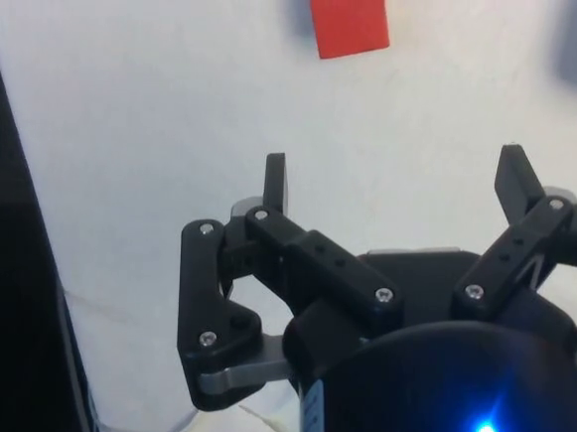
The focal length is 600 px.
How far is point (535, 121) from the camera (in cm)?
51.2
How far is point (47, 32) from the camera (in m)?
0.463
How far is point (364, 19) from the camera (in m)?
0.405
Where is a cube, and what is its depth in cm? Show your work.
Pixel: (348, 25)
Edge pixels: (314, 30), (386, 20)
Size in pixels = √((386 − 314)² + (30 − 20)²) = 73 px
True size ≈ 4.8 cm
Distance = focal length × true size / size in pixels = 600 × 4.8 / 73 = 39.5 cm
